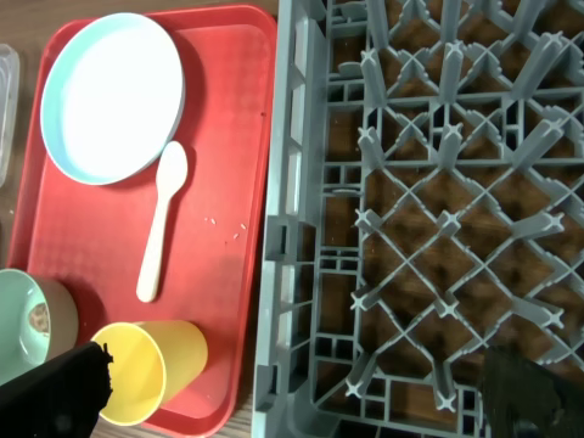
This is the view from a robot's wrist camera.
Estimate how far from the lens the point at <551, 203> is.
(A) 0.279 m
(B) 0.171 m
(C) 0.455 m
(A) 0.279 m
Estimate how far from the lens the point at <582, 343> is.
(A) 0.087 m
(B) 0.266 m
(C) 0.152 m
(B) 0.266 m
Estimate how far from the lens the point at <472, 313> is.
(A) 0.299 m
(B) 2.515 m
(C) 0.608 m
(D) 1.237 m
(A) 0.299 m
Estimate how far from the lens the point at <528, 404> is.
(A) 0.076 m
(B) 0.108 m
(A) 0.076 m
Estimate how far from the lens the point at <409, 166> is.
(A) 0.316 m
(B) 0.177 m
(A) 0.316 m
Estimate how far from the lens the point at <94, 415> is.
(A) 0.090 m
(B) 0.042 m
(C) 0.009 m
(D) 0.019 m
(A) 0.090 m
